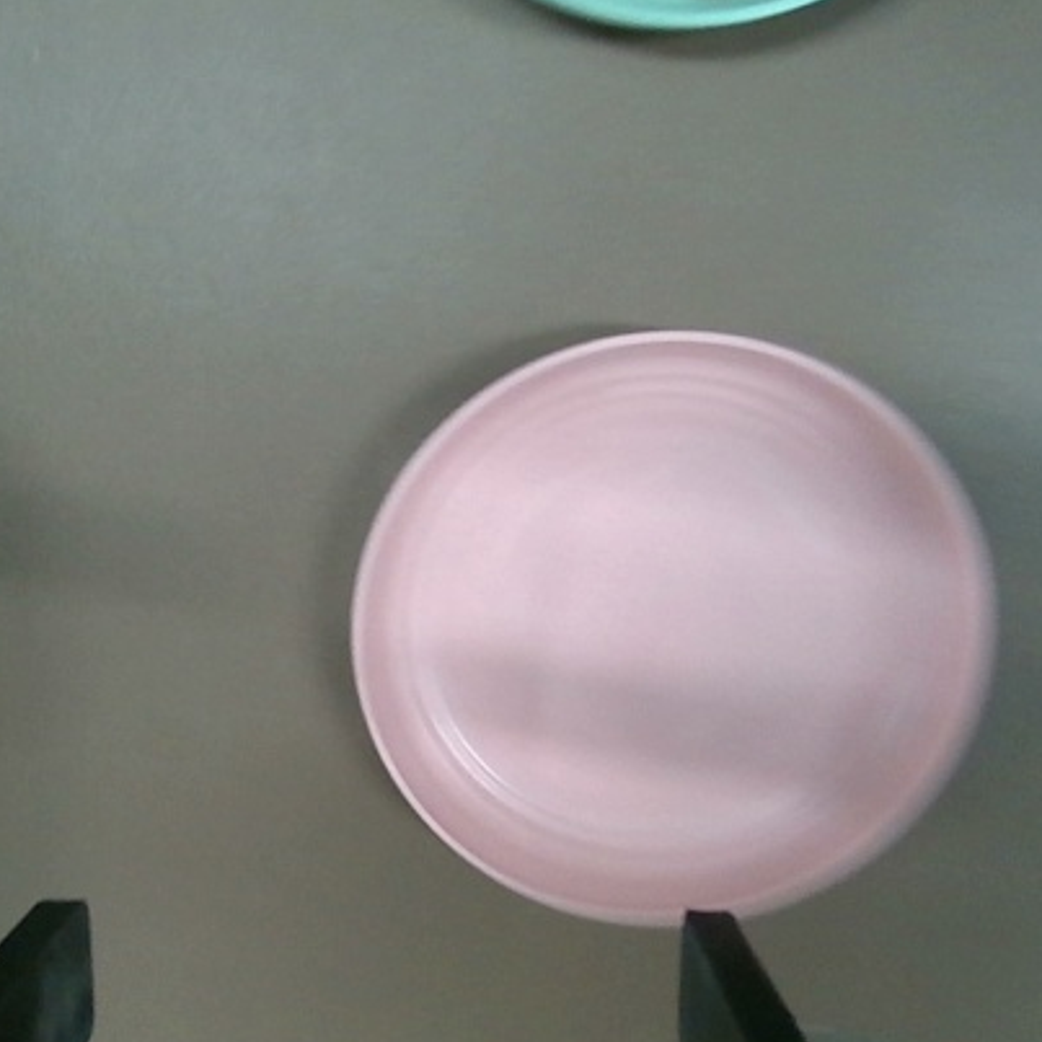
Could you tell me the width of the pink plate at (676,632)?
207mm
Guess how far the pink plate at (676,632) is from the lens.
339mm
